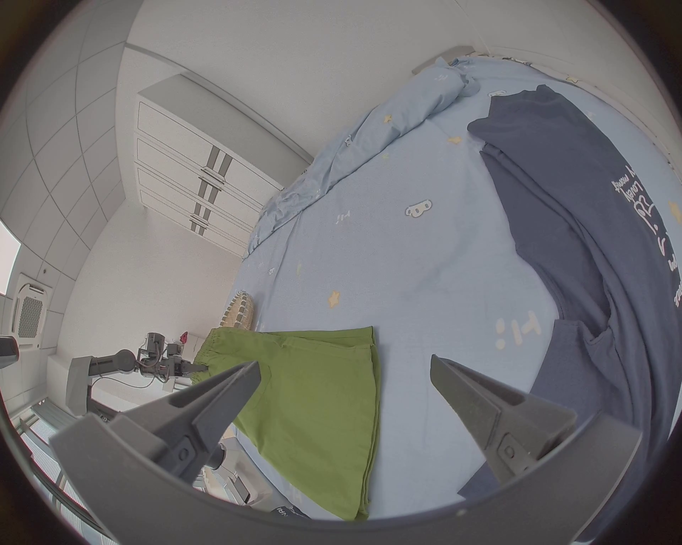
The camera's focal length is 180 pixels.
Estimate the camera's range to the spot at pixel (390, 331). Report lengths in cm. ~25.0 cm.
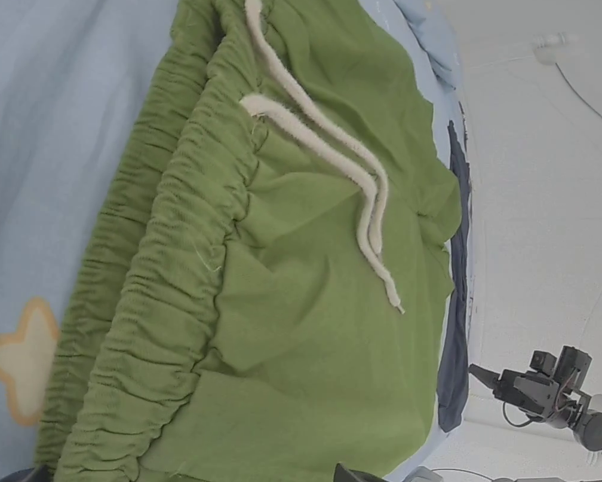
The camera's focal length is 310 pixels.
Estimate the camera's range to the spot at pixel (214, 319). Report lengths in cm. ~8.9 cm.
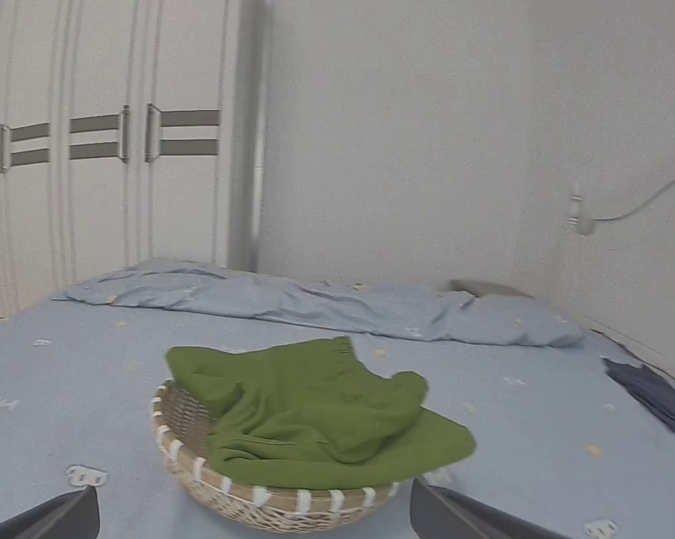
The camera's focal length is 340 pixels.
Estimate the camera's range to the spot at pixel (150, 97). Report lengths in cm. ~120.6 cm.
